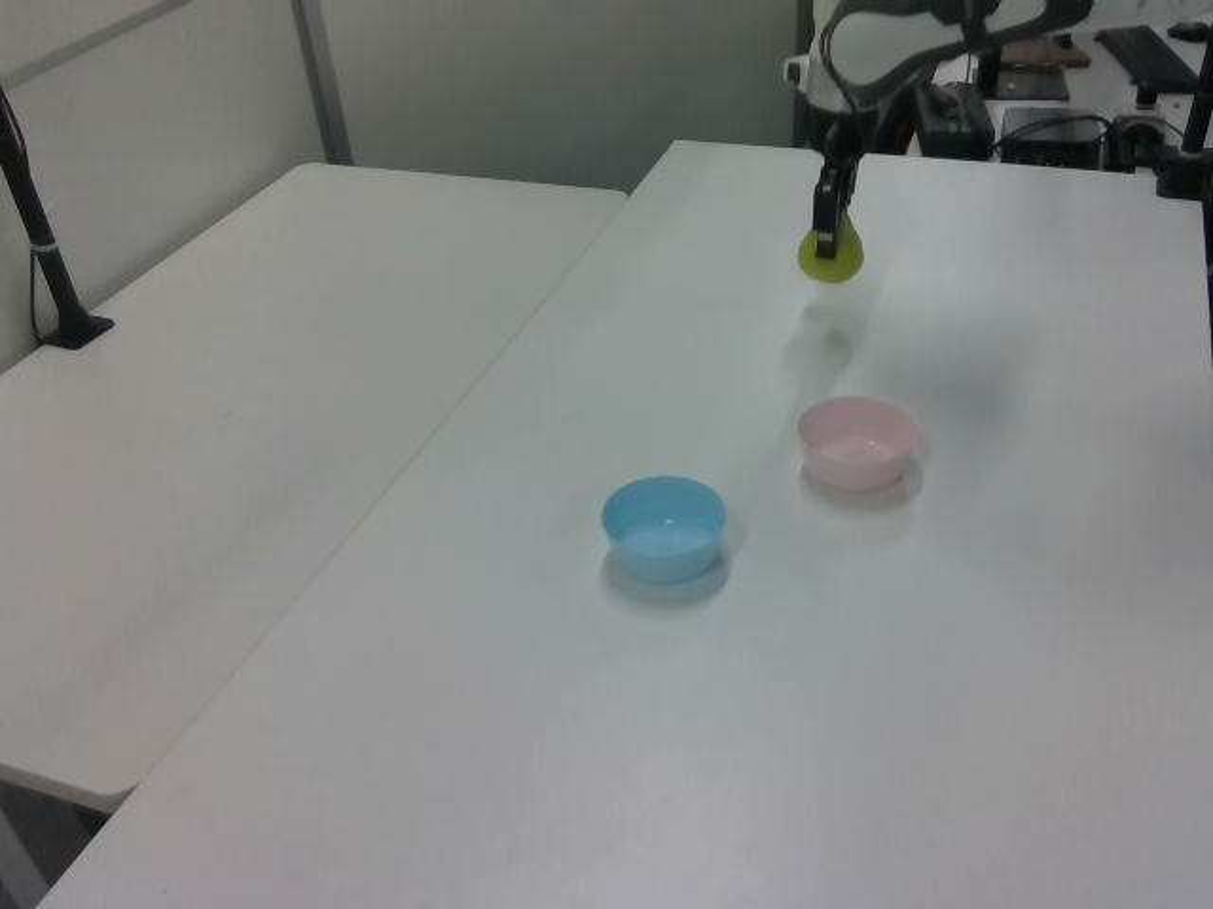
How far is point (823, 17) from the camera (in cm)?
120.9
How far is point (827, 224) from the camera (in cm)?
132.6
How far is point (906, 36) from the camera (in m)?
1.070
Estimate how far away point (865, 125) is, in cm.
127.3
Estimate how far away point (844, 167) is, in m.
1.305
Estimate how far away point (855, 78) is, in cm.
111.5
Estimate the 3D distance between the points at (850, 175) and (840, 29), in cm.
23.8
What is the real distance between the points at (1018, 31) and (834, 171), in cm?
31.4
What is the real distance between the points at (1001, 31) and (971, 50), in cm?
3.2
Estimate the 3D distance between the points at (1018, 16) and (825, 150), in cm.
31.4
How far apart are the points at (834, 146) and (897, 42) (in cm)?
21.4
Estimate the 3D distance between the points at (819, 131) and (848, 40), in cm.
19.0
